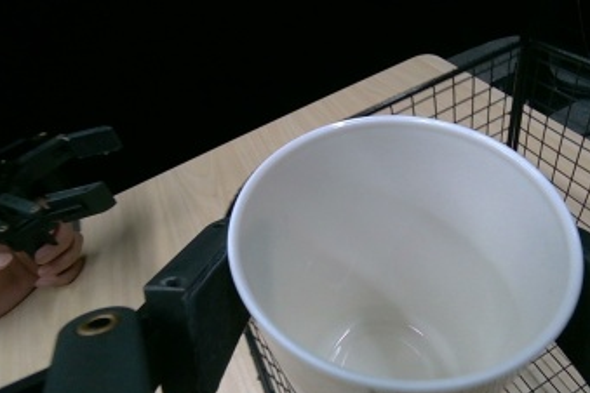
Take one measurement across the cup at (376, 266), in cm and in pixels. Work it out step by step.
Actual size ≈ 5.9 cm
Endpoints: (230, 266), (582, 266)
Apparent size = 582 - 230 = 352 px
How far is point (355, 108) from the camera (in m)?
0.484
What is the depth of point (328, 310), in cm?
11.9
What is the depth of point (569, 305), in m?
0.059
